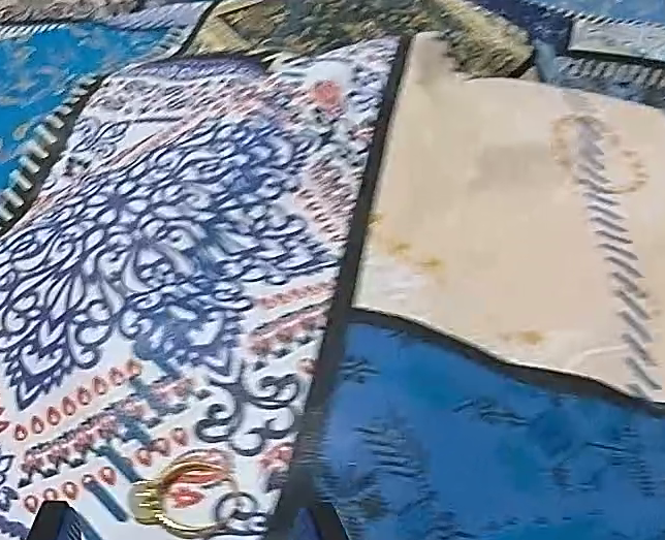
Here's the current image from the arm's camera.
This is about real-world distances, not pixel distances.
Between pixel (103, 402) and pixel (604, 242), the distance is 197 mm.
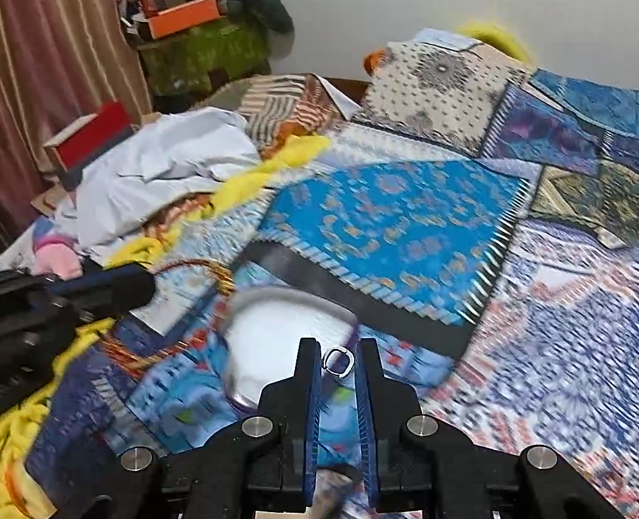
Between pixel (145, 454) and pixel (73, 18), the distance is 1949 mm.
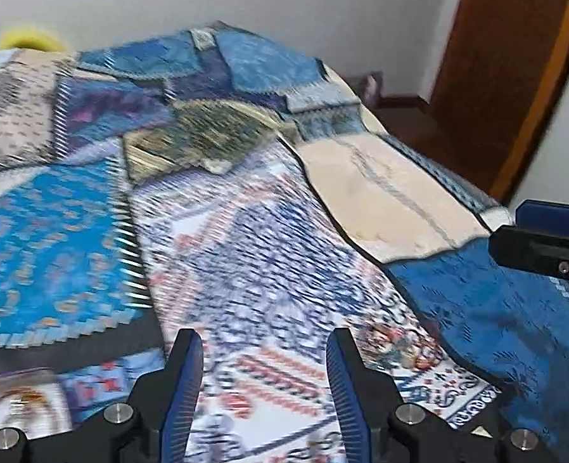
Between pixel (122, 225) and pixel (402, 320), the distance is 235 mm.
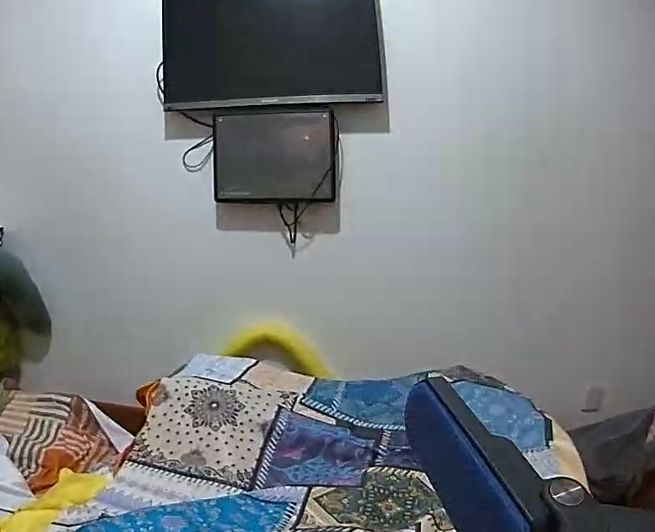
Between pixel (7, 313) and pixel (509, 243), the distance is 1862 mm.
